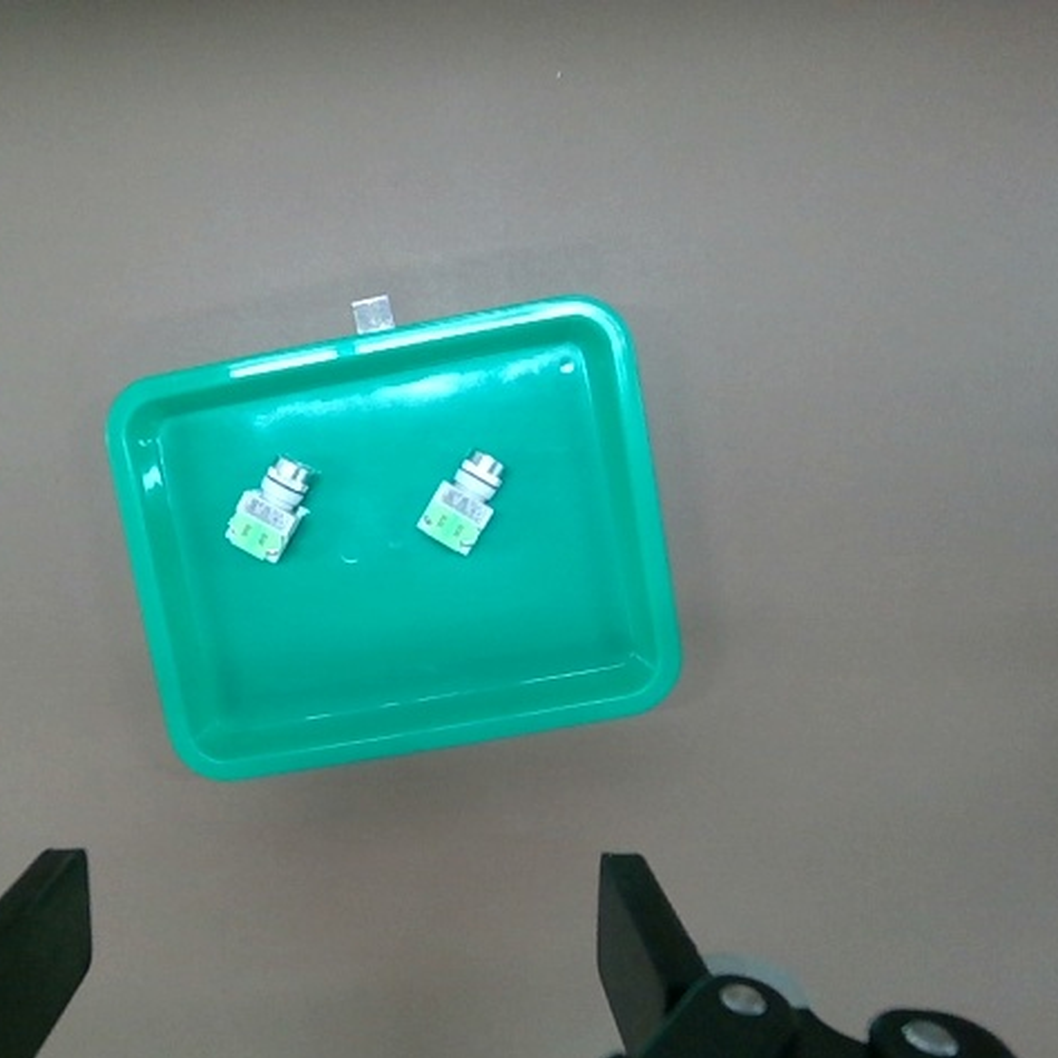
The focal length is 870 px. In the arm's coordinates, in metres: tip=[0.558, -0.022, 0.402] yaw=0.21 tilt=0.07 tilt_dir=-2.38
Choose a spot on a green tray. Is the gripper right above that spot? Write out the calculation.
Green tray: at (396, 672)
Where the gripper would land: (421, 563)
Error right in the image ~ -0.018 m
Error up in the image ~ -0.074 m
Image right, in the arm's axes = (cos(yaw), sin(yaw)) = (cos(0.21), sin(0.21)) = (0.978, 0.208)
Image up, in the arm's axes = (-sin(yaw), cos(yaw)) = (-0.208, 0.978)
Move = error right * image right + error up * image up = -0.018 * (0.978, 0.208) + (-0.074) * (-0.208, 0.978) = (-0.002, -0.076) m
Goal = tip + move = (0.558, -0.022) + (-0.002, -0.076) = (0.556, -0.098) m
Length of the move = sqrt((-0.002)**2 + (-0.076)**2) = 0.076 m
Lined up (within 0.02 m)? 0.076 >= 0.02, so no
